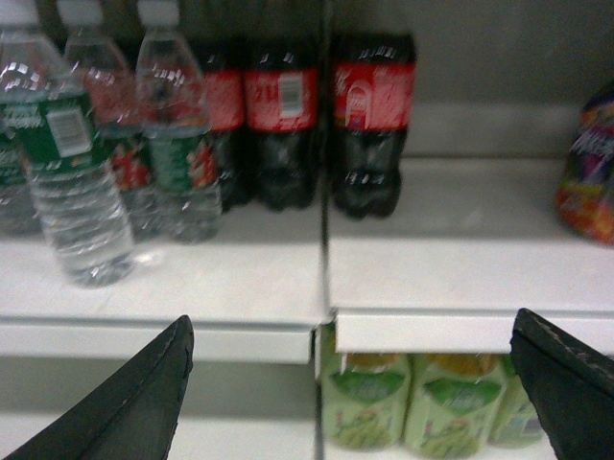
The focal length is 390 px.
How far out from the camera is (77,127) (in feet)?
0.920

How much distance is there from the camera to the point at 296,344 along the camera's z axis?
0.312 m

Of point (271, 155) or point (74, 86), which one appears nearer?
point (74, 86)

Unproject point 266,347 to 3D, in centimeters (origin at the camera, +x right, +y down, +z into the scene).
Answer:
(-3.9, 8.8, 31.2)

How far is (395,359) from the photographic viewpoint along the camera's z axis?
39.0cm

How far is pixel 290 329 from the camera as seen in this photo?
1.028ft

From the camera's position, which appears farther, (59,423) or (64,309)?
(64,309)

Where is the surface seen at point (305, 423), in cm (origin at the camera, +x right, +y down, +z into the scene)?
(-1.2, 23.6, 49.1)

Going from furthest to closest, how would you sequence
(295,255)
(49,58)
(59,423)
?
(295,255) > (49,58) > (59,423)

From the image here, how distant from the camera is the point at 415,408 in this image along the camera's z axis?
1.337ft

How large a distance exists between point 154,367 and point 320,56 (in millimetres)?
417

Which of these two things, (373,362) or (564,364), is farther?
(373,362)

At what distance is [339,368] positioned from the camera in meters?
0.396

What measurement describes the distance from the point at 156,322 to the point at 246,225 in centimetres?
14.0

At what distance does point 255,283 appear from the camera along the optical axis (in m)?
0.335

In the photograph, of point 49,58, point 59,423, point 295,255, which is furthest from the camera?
point 295,255

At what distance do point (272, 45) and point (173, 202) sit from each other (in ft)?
0.603

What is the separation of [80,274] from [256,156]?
209mm

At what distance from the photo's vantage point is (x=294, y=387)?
0.536 meters

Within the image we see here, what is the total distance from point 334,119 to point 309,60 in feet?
0.206

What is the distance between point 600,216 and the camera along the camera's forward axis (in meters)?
0.366

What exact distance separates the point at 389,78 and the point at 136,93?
0.230m

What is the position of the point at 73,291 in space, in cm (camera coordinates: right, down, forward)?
(-20.0, 4.4, 31.7)
